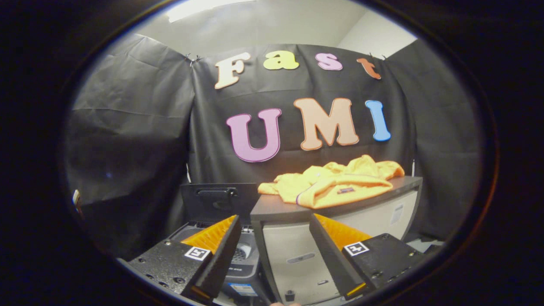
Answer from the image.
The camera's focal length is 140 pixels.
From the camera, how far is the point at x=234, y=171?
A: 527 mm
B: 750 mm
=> B: 750 mm
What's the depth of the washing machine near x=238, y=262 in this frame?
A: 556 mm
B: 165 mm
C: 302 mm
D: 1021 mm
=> C: 302 mm
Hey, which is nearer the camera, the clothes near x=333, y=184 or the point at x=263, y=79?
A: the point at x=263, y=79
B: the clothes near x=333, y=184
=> B: the clothes near x=333, y=184
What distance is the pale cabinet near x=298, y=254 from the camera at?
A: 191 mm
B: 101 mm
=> A: 191 mm
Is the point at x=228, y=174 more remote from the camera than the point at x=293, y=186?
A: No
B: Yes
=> B: Yes
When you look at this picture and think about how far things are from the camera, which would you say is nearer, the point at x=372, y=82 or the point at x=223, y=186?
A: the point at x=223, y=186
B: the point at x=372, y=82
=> A: the point at x=223, y=186
